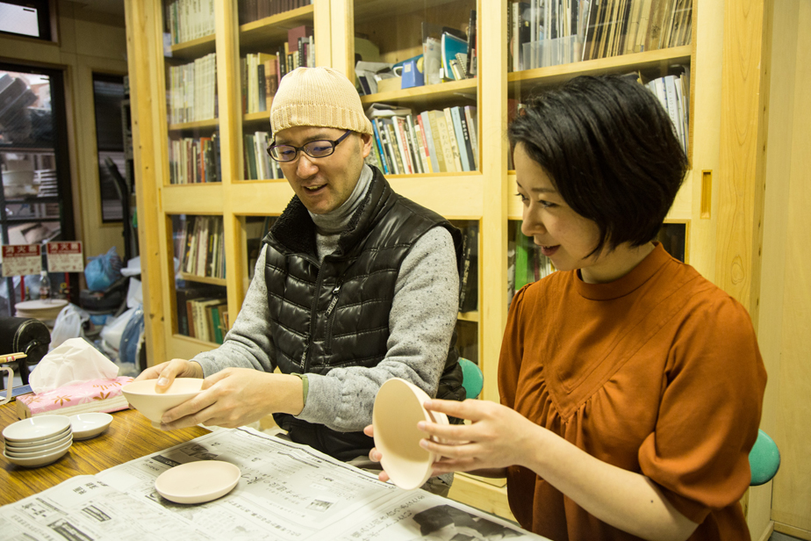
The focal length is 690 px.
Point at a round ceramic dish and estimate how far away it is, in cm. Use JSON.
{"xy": [403, 432], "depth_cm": 93.7}
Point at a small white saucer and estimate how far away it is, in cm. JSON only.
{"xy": [197, 481], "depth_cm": 97.7}
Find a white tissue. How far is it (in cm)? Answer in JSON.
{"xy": [71, 366], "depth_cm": 134.5}
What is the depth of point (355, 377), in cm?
114.9
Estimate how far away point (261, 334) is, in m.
1.43
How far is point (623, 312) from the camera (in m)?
0.97
